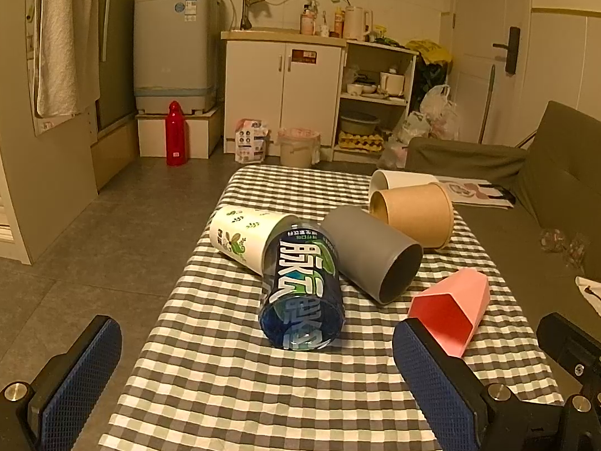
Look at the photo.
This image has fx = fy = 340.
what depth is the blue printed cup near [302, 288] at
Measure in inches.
The blue printed cup near [302, 288] sits about 9.6 in away.
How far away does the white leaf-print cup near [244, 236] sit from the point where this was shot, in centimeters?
I'd say 33.6 cm.
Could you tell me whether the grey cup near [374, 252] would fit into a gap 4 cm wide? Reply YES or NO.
NO
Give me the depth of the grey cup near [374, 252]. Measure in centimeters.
Approximately 30.7 cm.
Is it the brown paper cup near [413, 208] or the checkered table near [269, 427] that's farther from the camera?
The brown paper cup is deeper.
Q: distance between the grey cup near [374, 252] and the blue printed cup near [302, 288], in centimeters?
Best guess: 10.1 cm.
